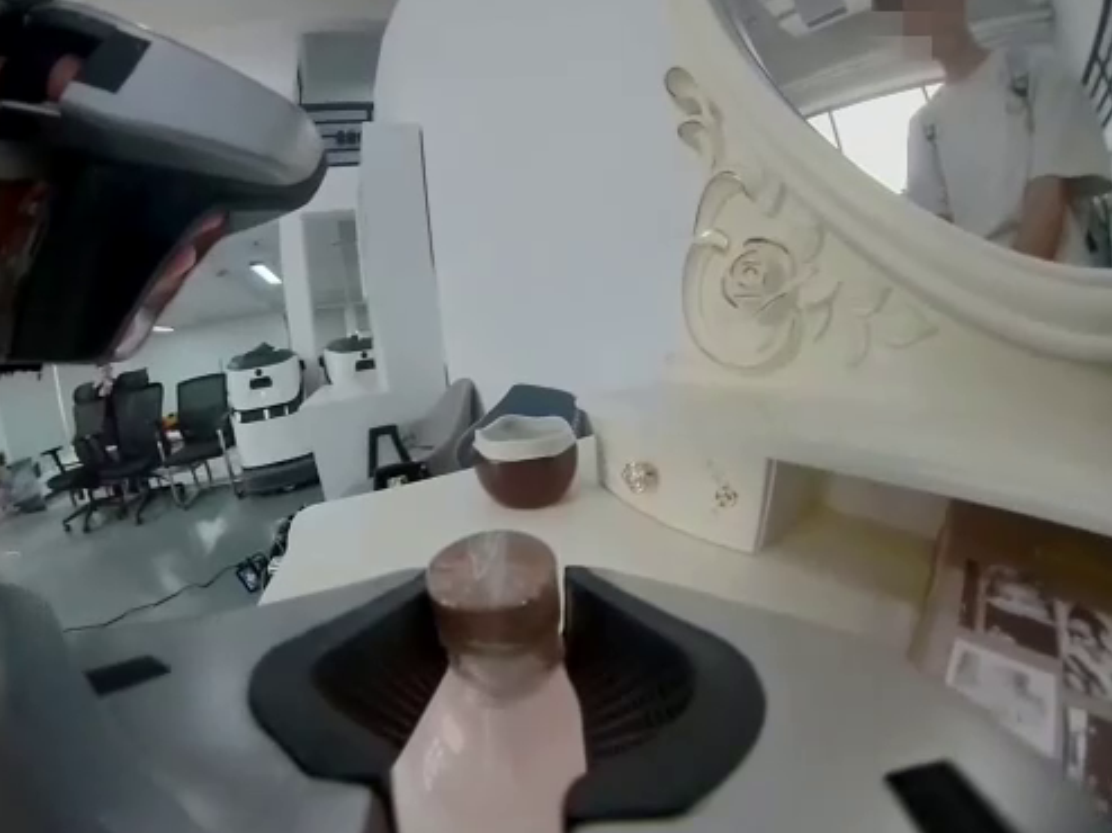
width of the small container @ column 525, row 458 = 9 centimeters
